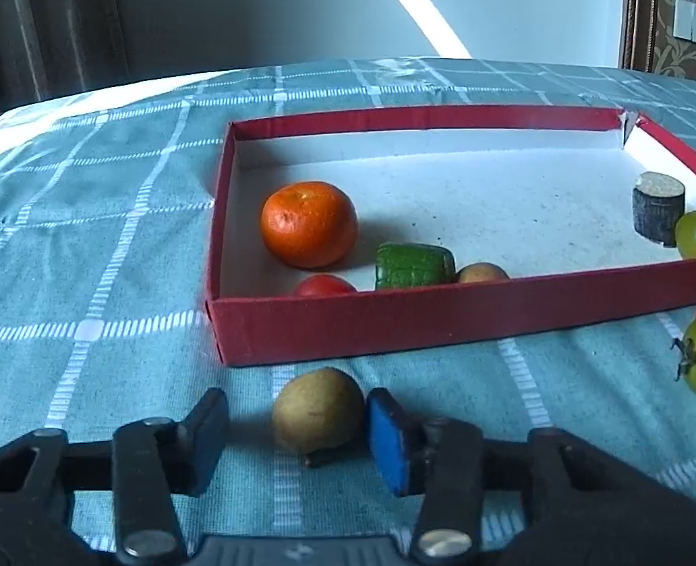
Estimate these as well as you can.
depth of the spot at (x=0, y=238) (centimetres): 26.3
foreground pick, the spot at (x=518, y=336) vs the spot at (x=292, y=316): spot at (x=292, y=316)
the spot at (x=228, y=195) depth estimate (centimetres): 25.8
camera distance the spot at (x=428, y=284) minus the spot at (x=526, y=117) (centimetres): -15.2
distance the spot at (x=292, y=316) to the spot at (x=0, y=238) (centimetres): 22.3
